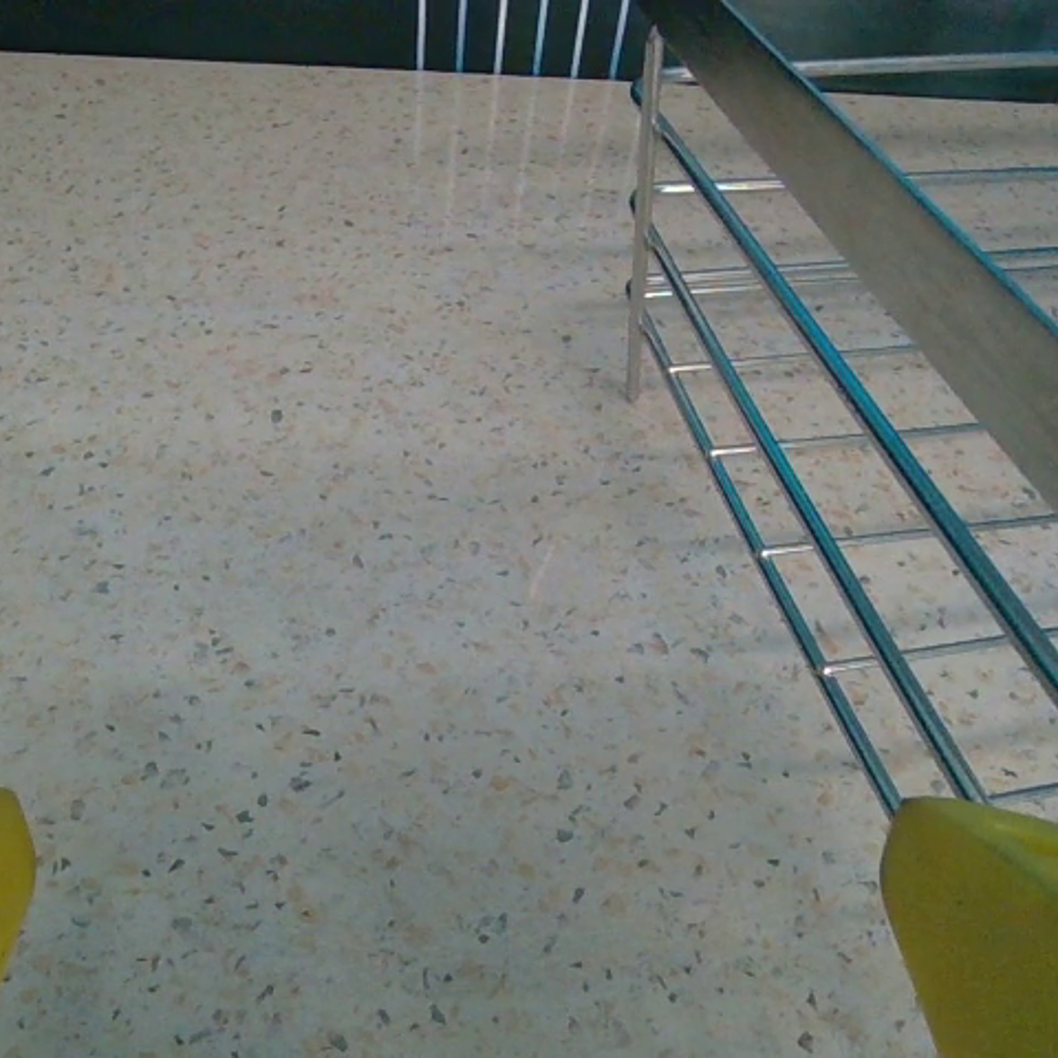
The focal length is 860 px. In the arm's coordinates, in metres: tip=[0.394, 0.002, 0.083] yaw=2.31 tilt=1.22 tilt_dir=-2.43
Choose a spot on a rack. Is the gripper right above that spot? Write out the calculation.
Rack: pixel (860, 605)
Going straight down, the gripper lands at: (422, 1013)
Error right in the picture ≈ 0.069 m
Error up in the picture ≈ 0.049 m
Picture right, in the arm's axes = (cos(yaw), sin(yaw)) = (cos(2.31), sin(2.31)) = (-0.674, 0.739)
Picture up, in the arm's axes = (-sin(yaw), cos(yaw)) = (-0.739, -0.674)
Move = error right × picture right + error up × picture up = 0.069 × (-0.674, 0.739) + 0.049 × (-0.739, -0.674) = (-0.083, 0.018) m
Goal = tip + move = (0.394, 0.002) + (-0.083, 0.018) = (0.311, 0.020) m
Distance to move = √((-0.083)² + 0.018²) = 0.085 m
Lined up (within 0.02 m)? 0.085 ≥ 0.02, so no
